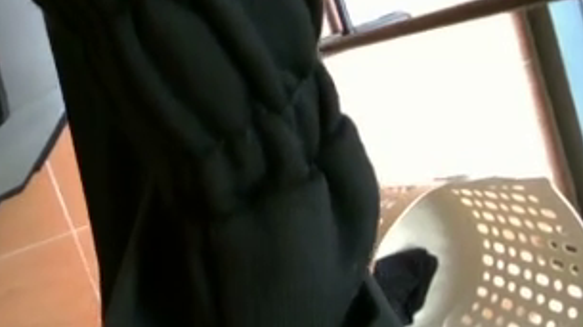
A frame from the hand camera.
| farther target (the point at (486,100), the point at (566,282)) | the point at (486,100) |
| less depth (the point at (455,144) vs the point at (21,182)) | the point at (21,182) |
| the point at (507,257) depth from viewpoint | 1.21 metres |
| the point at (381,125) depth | 1.25 metres |
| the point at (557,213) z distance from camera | 1.04 metres |
